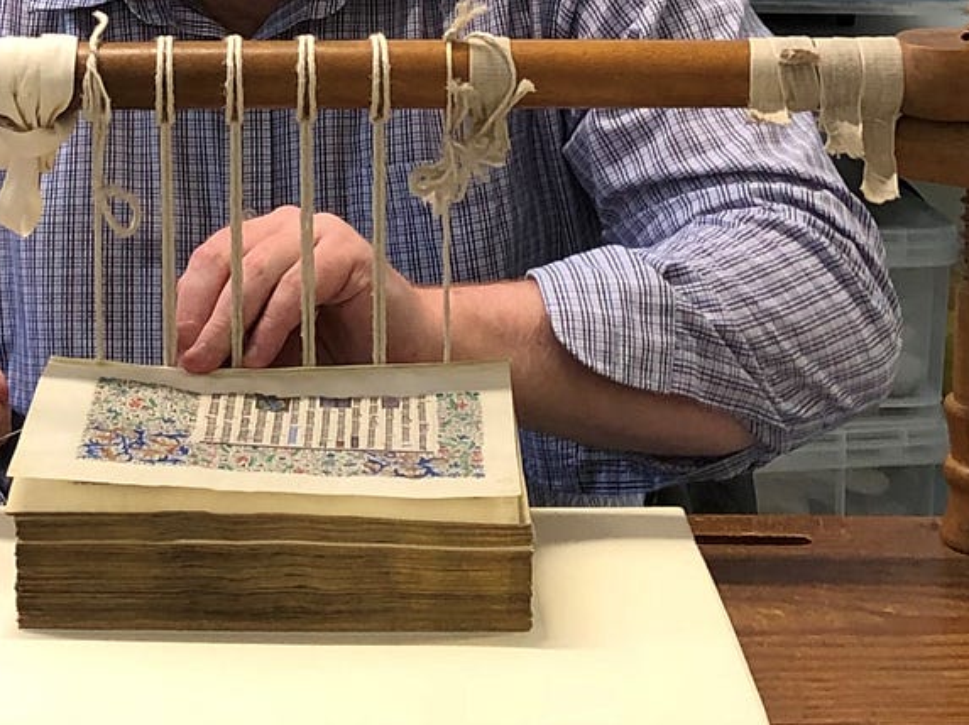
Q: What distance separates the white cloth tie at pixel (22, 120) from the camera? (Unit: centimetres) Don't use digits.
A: One hundred eighteen centimetres.
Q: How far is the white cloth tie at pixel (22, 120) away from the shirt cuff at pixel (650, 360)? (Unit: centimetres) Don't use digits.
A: Forty-two centimetres.
